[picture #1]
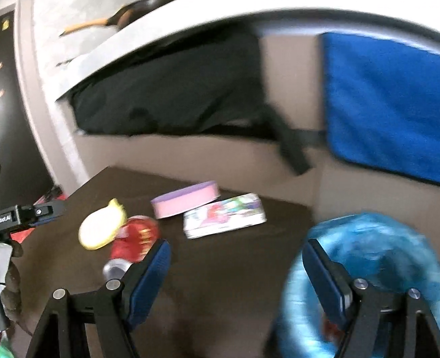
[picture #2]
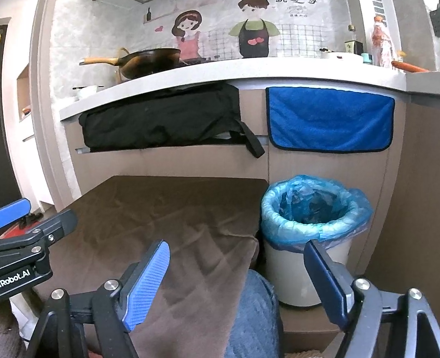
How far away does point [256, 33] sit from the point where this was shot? 899 mm.
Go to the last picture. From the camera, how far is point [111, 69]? 1041 mm.
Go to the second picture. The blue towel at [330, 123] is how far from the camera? 470 mm.
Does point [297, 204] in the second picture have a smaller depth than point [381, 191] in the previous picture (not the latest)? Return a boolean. False
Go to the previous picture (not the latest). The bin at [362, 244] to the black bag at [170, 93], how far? 380 mm.
